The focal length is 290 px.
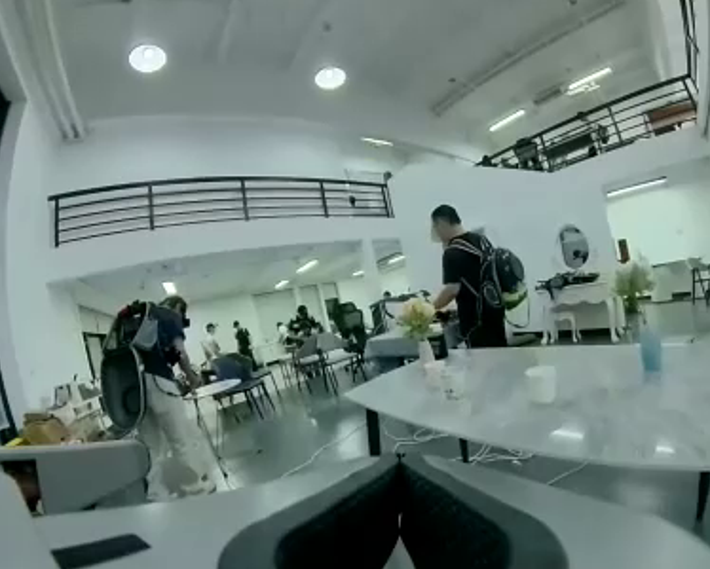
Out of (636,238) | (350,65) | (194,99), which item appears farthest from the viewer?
(350,65)

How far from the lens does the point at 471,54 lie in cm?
482.2

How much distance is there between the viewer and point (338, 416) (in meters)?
2.794

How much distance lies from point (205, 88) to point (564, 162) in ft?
21.151

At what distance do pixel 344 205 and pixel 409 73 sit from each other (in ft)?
10.538

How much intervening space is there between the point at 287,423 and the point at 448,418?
108.63 inches

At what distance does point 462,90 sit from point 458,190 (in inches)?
139.27

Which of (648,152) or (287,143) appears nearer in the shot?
(648,152)

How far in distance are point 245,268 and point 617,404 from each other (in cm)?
577.2

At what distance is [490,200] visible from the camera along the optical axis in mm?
4058

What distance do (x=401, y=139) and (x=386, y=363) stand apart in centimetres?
566.3

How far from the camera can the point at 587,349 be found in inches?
30.21

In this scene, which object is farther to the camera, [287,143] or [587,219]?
[287,143]

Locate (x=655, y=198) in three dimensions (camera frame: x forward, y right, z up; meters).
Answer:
(3.245, 4.995, 1.675)

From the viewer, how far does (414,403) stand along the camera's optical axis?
0.769m

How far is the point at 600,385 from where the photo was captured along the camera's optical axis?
0.509 meters

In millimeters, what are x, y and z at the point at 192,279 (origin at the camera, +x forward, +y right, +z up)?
(5228, -3079, 135)

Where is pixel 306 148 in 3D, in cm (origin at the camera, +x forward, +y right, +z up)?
(560.7, -101.1, 272.1)

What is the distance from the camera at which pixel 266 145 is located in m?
5.225

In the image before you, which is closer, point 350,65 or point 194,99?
point 194,99

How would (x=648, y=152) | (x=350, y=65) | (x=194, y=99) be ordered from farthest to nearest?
(x=350, y=65) > (x=194, y=99) > (x=648, y=152)

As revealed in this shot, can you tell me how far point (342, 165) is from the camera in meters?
5.940

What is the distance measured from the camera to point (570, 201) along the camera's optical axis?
3.183 meters
